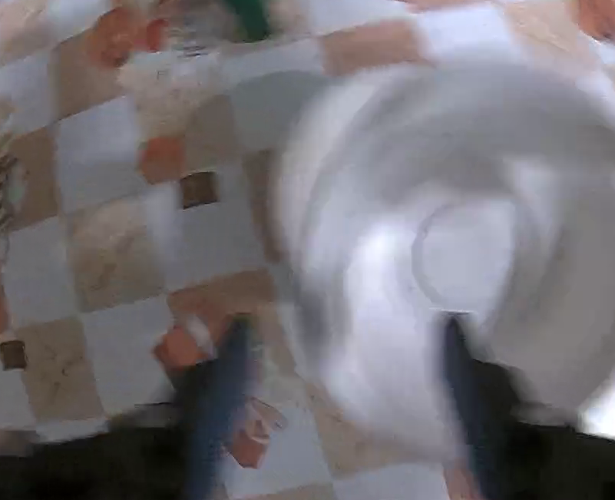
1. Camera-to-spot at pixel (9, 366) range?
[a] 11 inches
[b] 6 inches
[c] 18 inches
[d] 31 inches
[a] 11 inches
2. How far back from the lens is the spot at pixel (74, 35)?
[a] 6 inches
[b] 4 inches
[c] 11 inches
[c] 11 inches
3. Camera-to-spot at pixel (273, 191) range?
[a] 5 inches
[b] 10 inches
[b] 10 inches
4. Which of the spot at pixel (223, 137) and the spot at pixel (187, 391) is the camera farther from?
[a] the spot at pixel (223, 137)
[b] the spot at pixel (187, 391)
[a] the spot at pixel (223, 137)
